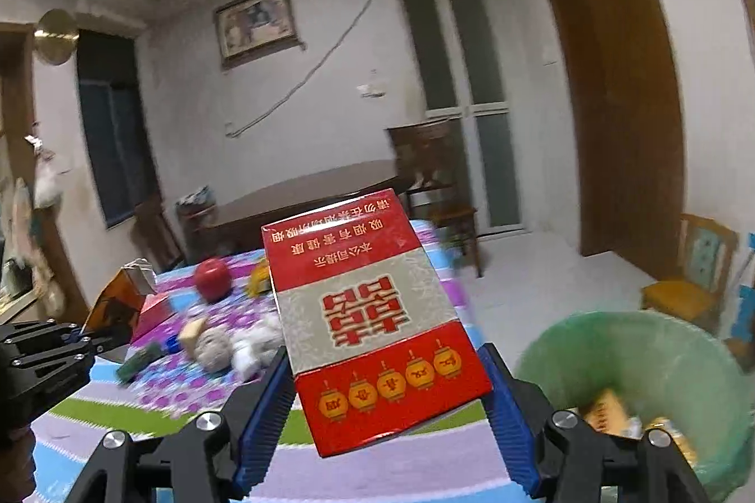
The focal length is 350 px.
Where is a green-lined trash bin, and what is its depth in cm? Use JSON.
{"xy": [661, 365], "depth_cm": 27.7}
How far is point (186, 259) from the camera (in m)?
2.031
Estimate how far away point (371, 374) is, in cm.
10.8
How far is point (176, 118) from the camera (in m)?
2.072
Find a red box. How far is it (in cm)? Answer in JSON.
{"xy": [384, 358], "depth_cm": 11.1}
